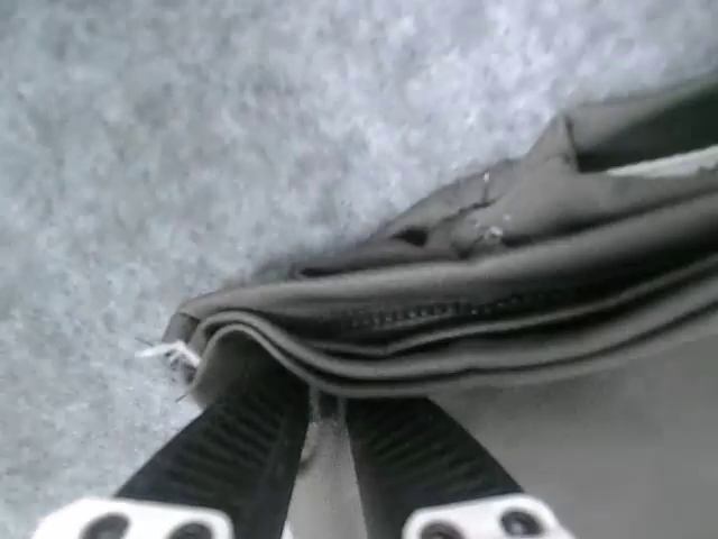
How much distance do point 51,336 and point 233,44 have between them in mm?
88

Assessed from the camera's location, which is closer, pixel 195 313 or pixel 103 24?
pixel 103 24

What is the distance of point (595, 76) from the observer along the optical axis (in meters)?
0.093

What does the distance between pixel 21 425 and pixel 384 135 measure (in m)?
0.133

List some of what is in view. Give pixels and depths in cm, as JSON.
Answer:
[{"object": "olive shirt", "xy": [540, 282], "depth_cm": 10.5}]

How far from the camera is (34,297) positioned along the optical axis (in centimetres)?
12.3

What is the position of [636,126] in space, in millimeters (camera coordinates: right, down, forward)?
(48, -26, 91)

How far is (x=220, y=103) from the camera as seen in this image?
3.87 inches

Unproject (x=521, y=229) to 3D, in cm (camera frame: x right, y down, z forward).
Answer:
(3.0, -0.8, 10.1)

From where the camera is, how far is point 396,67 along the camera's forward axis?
0.308 ft

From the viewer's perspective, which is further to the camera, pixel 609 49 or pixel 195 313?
pixel 195 313

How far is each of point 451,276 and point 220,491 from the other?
2.30 inches

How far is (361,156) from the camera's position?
10.3cm

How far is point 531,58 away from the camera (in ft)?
0.303

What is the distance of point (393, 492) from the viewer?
8.4 cm

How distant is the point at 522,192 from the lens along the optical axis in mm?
98
